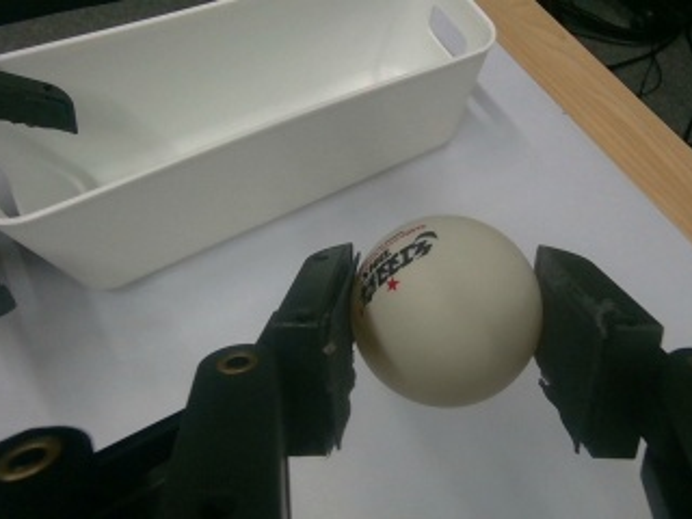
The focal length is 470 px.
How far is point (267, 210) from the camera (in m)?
0.290
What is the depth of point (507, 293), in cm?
8.7
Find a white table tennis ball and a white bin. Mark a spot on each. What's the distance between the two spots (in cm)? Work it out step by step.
White table tennis ball: pixel (446, 297), depth ≈ 8.5 cm
White bin: pixel (254, 102), depth ≈ 33.2 cm
Difference across the image ≈ 16.1 cm
Depth difference = 33.2 - 8.5 = 24.7 cm
Total distance = √(difference across the image² + depth difference²) = √(16.1² + 24.7²) = 29.5 cm
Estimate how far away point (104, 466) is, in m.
0.061
